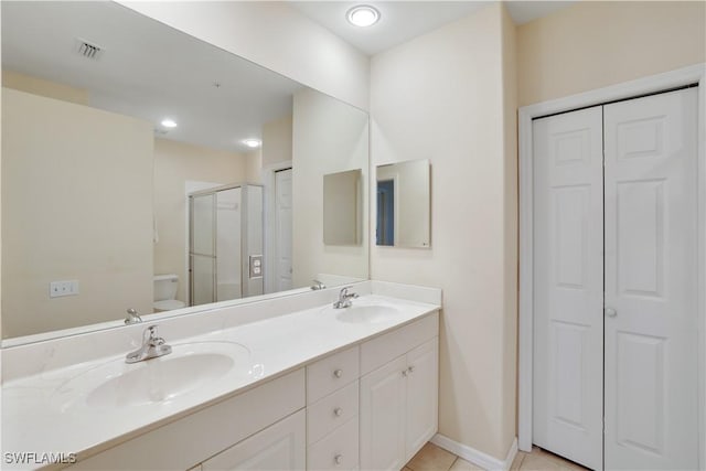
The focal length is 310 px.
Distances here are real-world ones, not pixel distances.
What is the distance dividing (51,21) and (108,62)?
6.8 inches

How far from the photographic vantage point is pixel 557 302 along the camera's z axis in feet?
5.95

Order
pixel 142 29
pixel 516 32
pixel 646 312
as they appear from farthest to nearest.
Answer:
pixel 516 32 > pixel 646 312 > pixel 142 29

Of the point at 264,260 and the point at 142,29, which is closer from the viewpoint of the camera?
the point at 142,29

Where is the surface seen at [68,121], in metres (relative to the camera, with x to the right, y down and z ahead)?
(-0.99, -0.40, 1.08)

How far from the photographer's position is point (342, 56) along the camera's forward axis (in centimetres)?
204

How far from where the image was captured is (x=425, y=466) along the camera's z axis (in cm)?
173

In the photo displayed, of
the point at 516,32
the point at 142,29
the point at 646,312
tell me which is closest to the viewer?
the point at 142,29

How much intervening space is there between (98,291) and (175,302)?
27 centimetres

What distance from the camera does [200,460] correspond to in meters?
0.83

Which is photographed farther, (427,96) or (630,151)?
(427,96)

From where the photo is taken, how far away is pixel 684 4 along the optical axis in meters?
1.42

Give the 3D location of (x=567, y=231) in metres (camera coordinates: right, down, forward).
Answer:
(1.22, -0.03, 1.78)

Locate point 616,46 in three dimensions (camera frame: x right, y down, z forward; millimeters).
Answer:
(1345, -964, 1593)

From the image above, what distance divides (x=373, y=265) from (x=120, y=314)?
1483 millimetres

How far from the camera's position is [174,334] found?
1276 millimetres

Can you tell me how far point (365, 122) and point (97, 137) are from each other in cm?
156

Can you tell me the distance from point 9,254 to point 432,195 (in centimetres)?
187

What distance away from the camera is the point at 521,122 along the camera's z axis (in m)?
1.86

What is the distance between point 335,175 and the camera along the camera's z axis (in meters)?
2.11

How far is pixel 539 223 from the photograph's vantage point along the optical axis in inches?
73.1

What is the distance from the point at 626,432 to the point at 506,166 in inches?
59.7
